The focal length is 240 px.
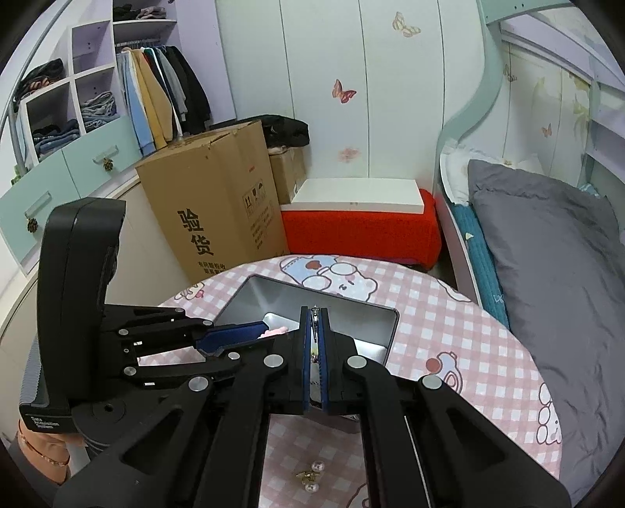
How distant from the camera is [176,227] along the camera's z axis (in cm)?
87.8

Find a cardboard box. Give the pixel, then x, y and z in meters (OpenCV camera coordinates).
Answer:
[218, 203], at (-0.305, -0.168, 0.744)

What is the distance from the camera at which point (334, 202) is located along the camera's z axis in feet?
3.61

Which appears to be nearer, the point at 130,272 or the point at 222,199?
the point at 222,199

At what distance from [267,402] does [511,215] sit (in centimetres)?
98.0

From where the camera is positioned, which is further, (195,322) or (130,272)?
(130,272)

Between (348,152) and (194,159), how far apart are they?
0.85m

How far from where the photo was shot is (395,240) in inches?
42.57

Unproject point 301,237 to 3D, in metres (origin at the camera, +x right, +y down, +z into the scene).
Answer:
(-0.047, -0.086, 1.198)

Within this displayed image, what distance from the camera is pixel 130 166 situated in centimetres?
78.4

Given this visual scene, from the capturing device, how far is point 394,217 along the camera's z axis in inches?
40.07

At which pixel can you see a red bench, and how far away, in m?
(359, 230), 1.098 m

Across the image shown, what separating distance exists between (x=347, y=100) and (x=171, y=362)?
4.121 ft

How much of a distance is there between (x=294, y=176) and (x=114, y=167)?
0.86m

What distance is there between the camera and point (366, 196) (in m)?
1.11

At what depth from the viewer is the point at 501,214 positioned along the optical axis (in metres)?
0.67

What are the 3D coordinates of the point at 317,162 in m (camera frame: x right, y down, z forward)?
(0.034, -0.519, 1.300)

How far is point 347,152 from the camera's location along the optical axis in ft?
4.01

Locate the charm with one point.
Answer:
(273, 331)

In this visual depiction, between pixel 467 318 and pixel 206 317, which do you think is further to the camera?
pixel 206 317
